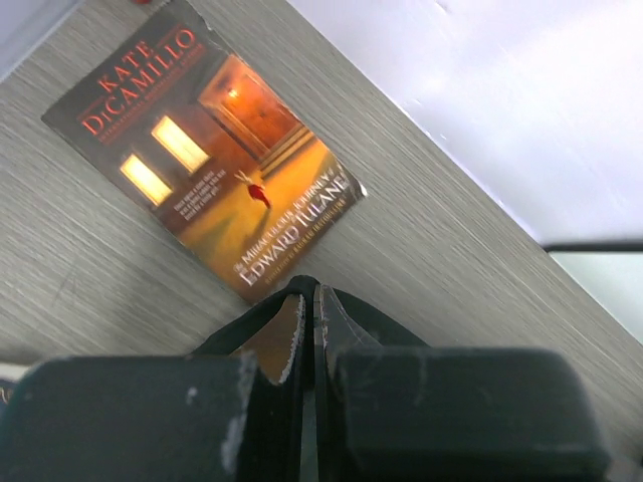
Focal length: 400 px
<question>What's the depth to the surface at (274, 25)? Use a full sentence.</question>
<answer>The depth of the surface at (274, 25) is 12.6 inches.</answer>
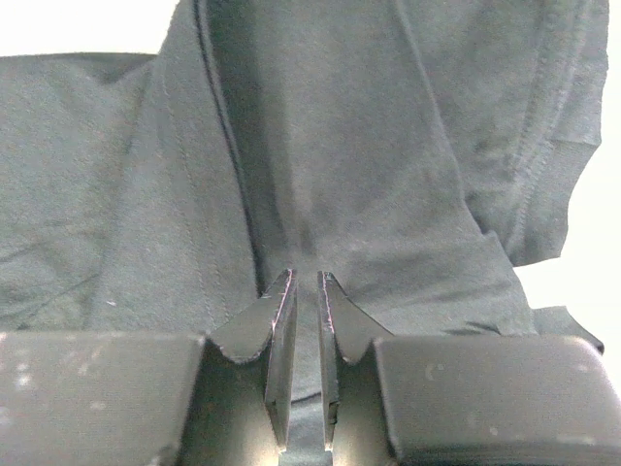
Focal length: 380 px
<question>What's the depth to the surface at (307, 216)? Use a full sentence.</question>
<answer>The depth of the surface at (307, 216) is 6.0 inches.</answer>
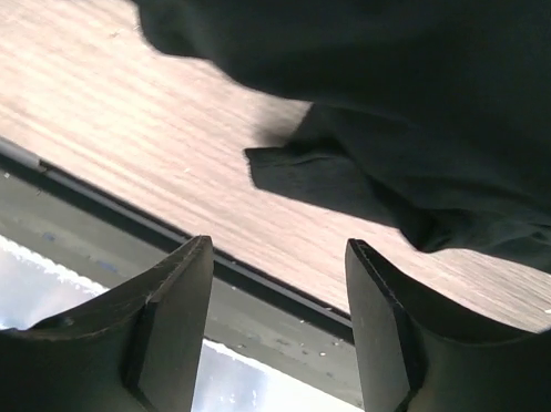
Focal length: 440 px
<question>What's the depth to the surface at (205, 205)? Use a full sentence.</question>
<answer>The depth of the surface at (205, 205) is 9.4 inches.</answer>
